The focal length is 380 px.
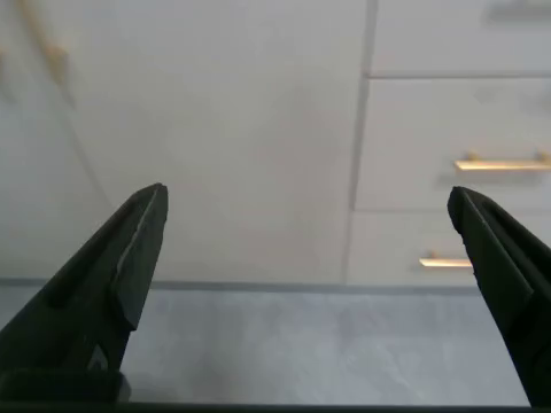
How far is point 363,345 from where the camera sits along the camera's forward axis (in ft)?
2.310

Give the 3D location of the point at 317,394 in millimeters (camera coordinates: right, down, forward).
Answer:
(73, 326, 648)

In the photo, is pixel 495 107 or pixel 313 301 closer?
pixel 495 107

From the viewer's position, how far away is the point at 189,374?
69.8cm

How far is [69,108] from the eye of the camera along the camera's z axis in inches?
23.41

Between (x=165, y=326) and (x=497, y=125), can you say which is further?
(x=165, y=326)

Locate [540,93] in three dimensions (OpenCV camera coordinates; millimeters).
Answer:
(352, -150, 486)

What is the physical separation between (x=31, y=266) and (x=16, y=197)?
222 millimetres

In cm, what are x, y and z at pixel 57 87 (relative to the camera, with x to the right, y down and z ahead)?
(-32.6, -17.9, 56.7)

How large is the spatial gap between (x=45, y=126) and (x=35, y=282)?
1.476ft

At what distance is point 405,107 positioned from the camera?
0.519 metres

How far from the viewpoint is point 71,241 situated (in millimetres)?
853

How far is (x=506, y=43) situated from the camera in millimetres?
444

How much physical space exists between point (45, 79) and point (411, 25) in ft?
1.691

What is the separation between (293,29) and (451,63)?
0.673ft

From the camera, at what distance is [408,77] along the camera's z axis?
0.489 metres

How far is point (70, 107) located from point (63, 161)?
0.131 metres

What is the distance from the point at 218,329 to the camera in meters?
0.746

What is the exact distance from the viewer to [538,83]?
476 millimetres

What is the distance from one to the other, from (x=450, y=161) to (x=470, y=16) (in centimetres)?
21.6

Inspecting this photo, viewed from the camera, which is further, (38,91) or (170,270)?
(170,270)
